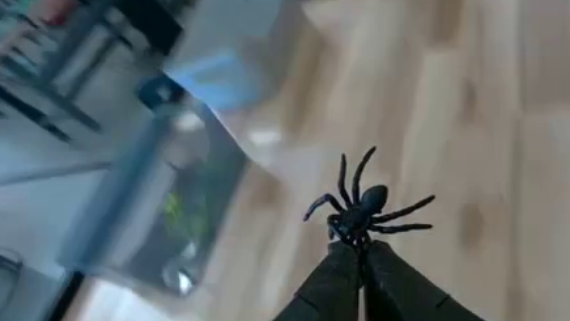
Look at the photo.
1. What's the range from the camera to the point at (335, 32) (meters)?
Roughly 0.56 metres.
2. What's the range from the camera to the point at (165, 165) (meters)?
Roughly 0.56 metres.
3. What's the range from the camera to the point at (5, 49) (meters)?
Roughly 3.16 metres.
